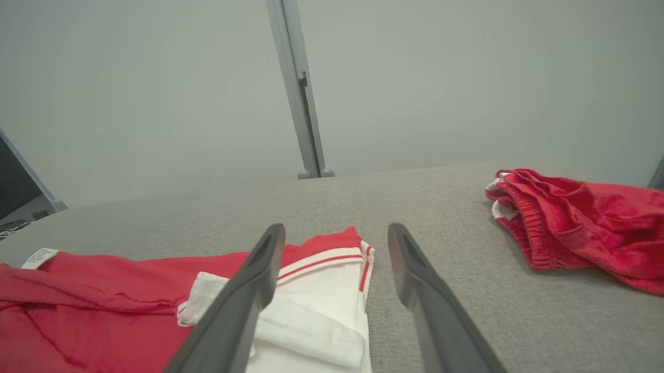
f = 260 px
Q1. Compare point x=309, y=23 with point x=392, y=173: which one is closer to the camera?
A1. point x=392, y=173

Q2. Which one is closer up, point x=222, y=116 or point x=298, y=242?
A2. point x=298, y=242

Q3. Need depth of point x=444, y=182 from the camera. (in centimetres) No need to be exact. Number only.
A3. 37

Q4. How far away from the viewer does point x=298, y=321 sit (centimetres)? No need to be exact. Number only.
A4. 18

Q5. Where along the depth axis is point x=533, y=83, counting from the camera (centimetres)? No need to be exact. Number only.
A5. 59

